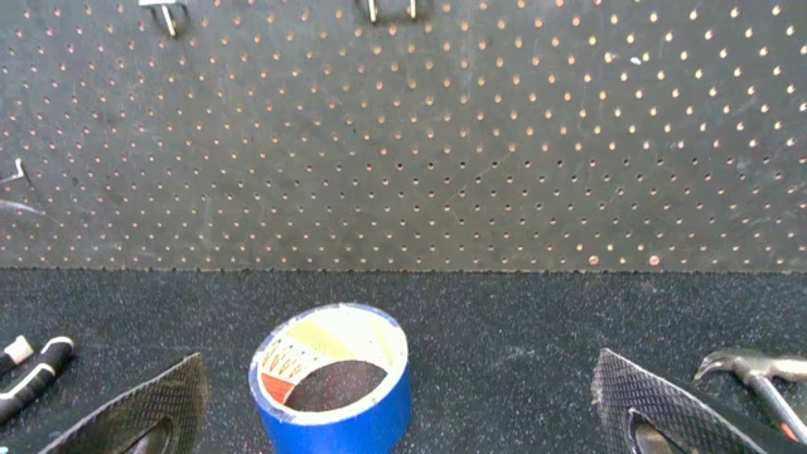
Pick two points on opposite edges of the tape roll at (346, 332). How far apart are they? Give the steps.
Physical size ≈ 9.1 cm
Opposite edges: (249, 378), (409, 378)
Size in the image = 409 - 249 = 160 px
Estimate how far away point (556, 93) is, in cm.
30.1
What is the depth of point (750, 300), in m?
0.325
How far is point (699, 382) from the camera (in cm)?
26.6
